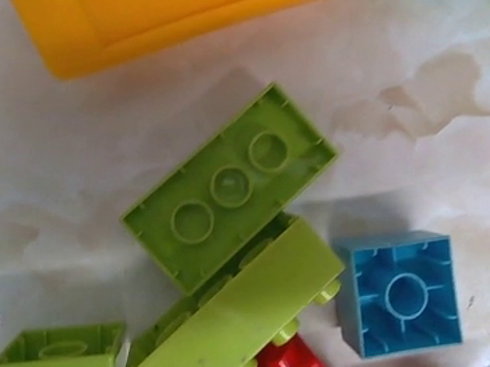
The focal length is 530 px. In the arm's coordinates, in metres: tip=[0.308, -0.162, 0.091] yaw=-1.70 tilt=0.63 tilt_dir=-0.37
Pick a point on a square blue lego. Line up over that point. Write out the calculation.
Square blue lego: at (402, 292)
Where the gripper would land: (211, 253)
Error right in the picture ≈ 0.058 m
Error up in the picture ≈ -0.013 m
Picture right, in the arm's axes = (cos(yaw), sin(yaw)) = (cos(-1.70), sin(-1.70)) = (-0.129, -0.992)
Picture up, in the arm's axes = (-sin(yaw), cos(yaw)) = (0.992, -0.129)
Move = error right × picture right + error up × picture up = 0.058 × (-0.129, -0.992) + (-0.013) × (0.992, -0.129) = (-0.020, -0.056) m
Goal = tip + move = (0.308, -0.162) + (-0.020, -0.056) = (0.288, -0.218) m
Length of the move = √((-0.020)² + (-0.056)²) = 0.059 m
Lined up before the move (within 0.02 m)? 0.059 ≥ 0.02, so no
